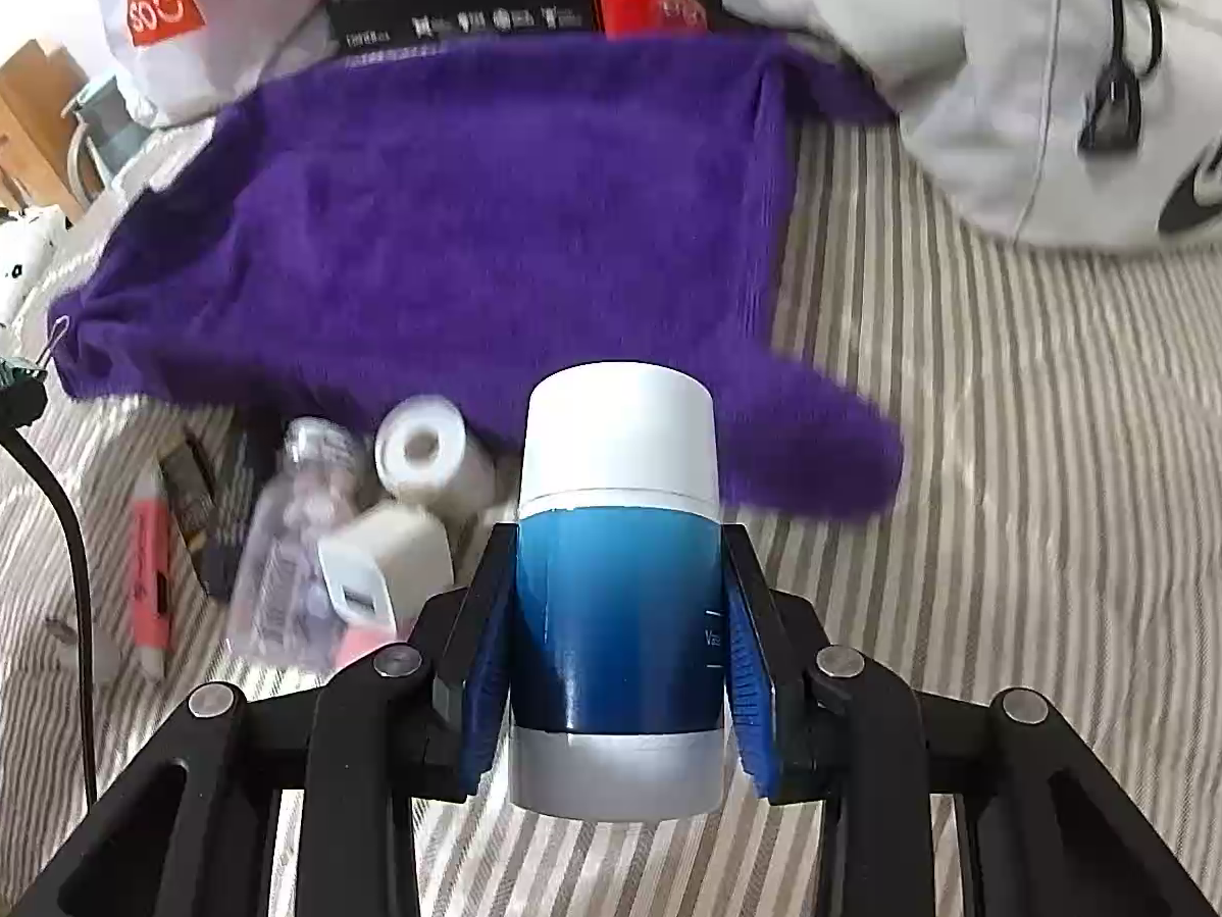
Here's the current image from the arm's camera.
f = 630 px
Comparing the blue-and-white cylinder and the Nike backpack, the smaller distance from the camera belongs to the blue-and-white cylinder.
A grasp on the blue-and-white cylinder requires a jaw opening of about 0.033 m.
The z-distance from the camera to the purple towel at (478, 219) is 0.264 m.
